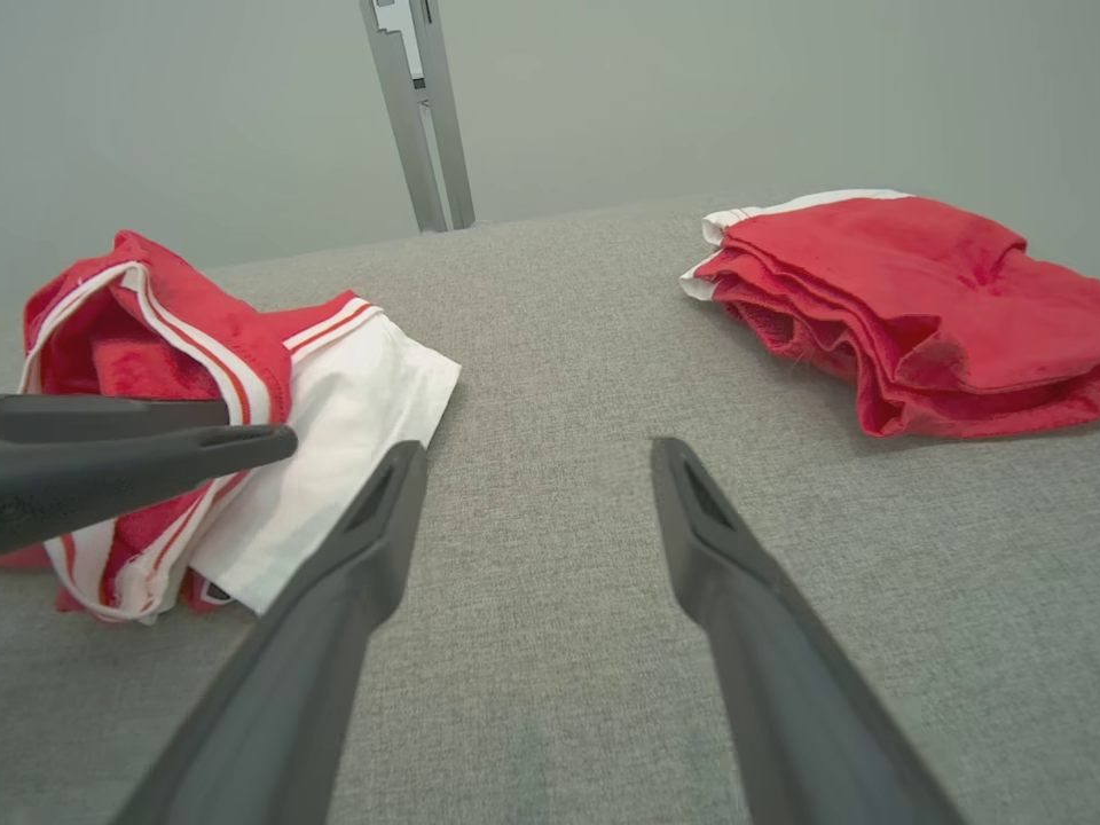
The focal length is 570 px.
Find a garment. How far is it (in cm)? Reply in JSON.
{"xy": [892, 290], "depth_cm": 21.8}
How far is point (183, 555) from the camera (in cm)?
18.6
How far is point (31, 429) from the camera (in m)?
0.168
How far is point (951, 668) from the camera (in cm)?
16.4
